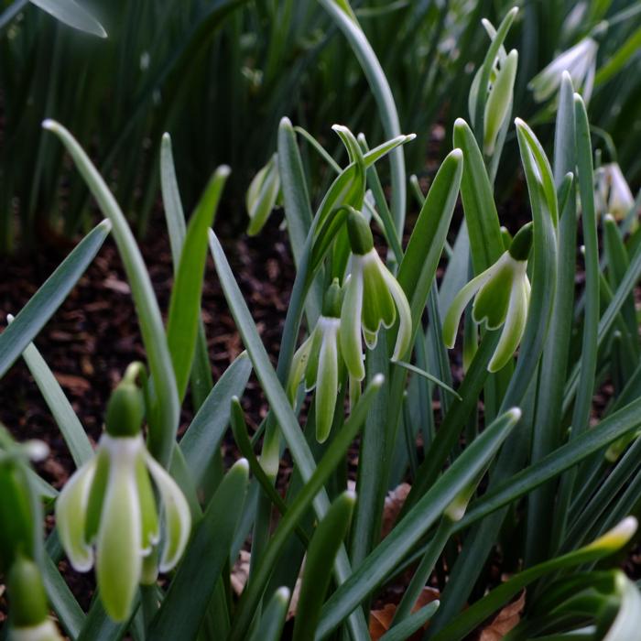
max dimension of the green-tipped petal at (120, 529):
3cm
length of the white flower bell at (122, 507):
4cm
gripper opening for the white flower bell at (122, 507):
2cm
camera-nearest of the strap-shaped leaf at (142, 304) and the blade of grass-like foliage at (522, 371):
the strap-shaped leaf
